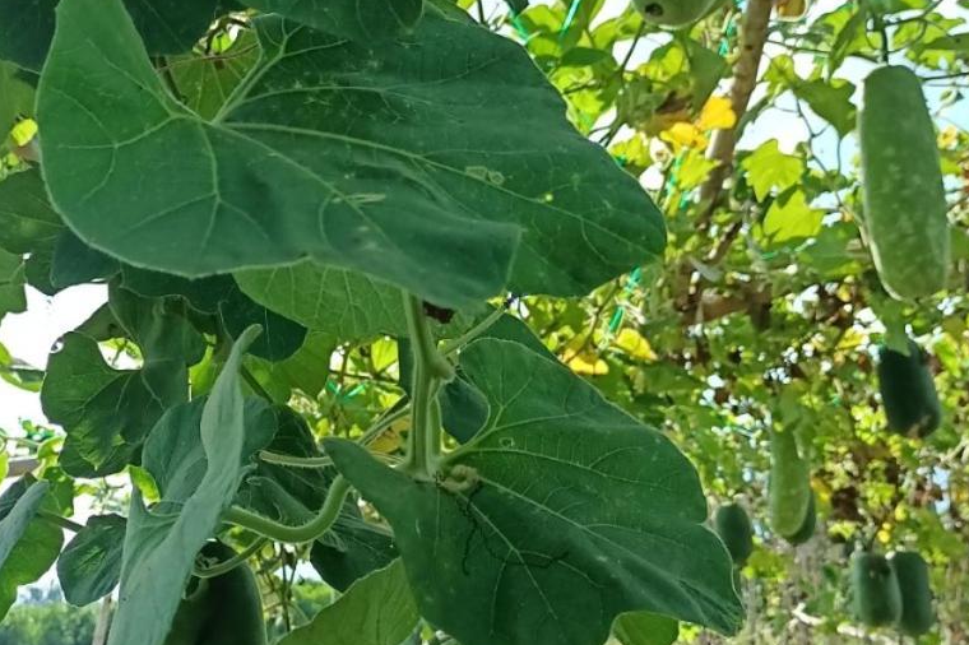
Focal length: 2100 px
**Checking: how far is the large green leaf seen at (337, 162) from my camera right now? No need to be exact. Reply in plain English.**
Around 983 mm.

**Give me a length estimate for the large green leaf seen at (337, 162). No need to be exact. Reply in plain English.**
291 mm end to end.

